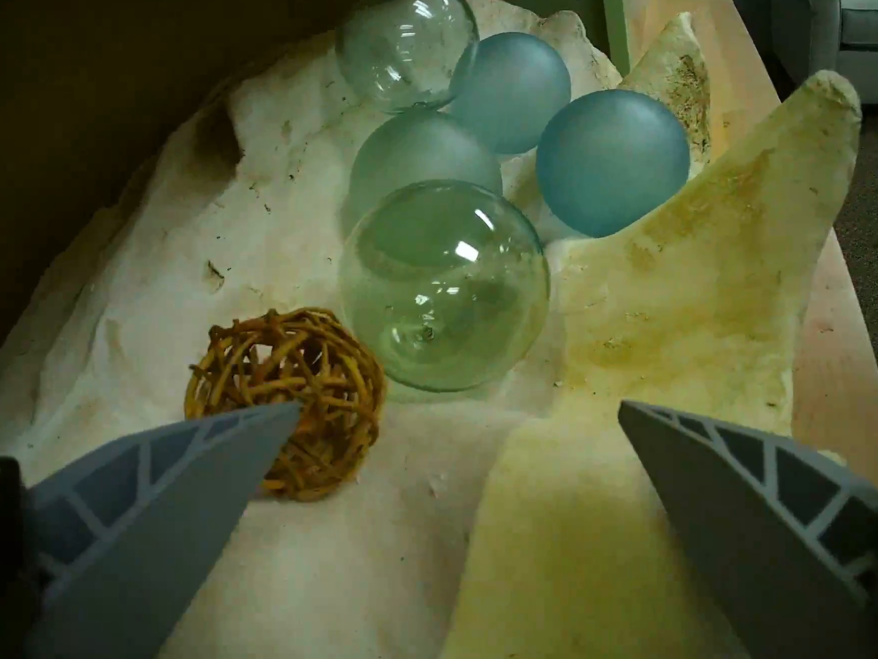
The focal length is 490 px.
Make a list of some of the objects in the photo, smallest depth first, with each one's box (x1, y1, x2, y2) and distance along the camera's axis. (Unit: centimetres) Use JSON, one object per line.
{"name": "brown wicker ball", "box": [184, 308, 386, 500], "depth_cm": 19.1}
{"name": "clear glass ball", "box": [339, 180, 550, 392], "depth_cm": 22.4}
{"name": "blue frosted glass ball", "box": [536, 89, 690, 237], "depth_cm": 25.7}
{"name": "clear glass ball", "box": [345, 108, 503, 228], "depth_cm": 29.5}
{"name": "blue frosted glass ball", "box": [447, 32, 570, 154], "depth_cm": 34.3}

